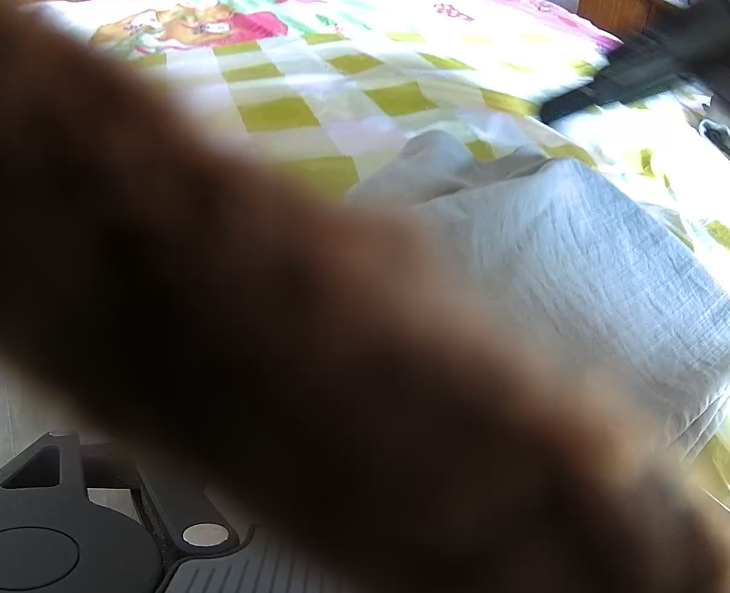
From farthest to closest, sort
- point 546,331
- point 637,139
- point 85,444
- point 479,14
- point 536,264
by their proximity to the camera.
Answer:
point 479,14
point 637,139
point 536,264
point 546,331
point 85,444

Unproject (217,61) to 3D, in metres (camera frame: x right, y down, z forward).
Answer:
(-0.161, -0.263, 0.432)

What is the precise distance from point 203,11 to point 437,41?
43.2cm

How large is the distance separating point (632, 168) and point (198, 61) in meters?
0.47

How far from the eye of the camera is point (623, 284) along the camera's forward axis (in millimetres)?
213

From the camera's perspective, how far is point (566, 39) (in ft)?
2.12

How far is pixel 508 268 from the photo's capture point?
203mm

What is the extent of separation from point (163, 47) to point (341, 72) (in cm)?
27.0

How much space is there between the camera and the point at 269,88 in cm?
37.1

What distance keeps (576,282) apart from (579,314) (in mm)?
22

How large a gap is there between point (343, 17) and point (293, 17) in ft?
0.25

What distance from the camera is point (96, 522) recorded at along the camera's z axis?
5.5 centimetres

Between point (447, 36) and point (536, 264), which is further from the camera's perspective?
point (447, 36)

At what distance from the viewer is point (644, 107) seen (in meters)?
0.47

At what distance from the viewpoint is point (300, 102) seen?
349mm

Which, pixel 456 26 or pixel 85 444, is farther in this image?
pixel 456 26

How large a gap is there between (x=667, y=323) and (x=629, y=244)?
59mm

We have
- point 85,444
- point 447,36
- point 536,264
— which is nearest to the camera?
point 85,444

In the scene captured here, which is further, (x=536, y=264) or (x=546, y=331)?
(x=536, y=264)

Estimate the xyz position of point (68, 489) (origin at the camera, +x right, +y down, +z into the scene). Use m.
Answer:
(-0.052, 0.035, 0.062)

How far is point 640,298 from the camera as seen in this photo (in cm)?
20.8

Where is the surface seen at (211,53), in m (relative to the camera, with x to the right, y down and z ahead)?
(-0.178, -0.289, 0.454)

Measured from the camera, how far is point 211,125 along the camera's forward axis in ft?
1.02
